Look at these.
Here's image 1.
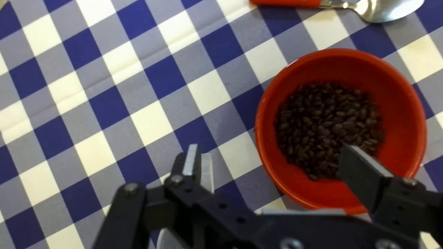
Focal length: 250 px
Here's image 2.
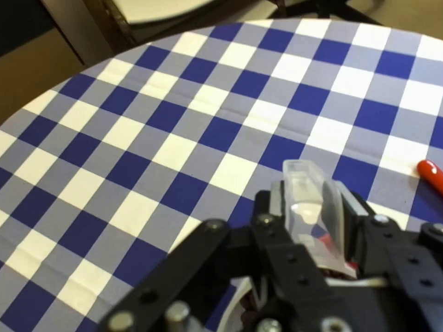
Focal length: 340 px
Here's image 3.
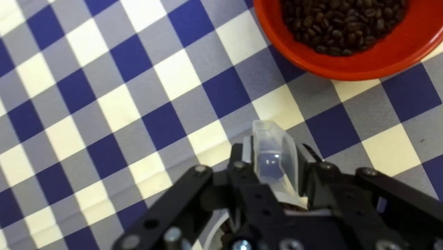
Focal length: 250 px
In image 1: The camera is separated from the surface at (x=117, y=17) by 12.9 inches.
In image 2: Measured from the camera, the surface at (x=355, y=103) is 15.9 inches away.
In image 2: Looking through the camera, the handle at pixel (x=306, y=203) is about 6.3 inches away.
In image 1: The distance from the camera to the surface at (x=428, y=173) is 11.4 inches.
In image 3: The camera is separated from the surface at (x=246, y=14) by 10.6 inches.
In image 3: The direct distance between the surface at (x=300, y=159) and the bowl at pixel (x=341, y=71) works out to 3.8 inches.
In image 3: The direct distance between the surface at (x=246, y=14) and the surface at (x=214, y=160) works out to 6.3 inches.
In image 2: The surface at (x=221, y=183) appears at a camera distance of 15.2 inches.
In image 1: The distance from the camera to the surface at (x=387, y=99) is 10.5 inches.
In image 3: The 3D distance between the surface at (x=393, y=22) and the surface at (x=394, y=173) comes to 5.6 inches.
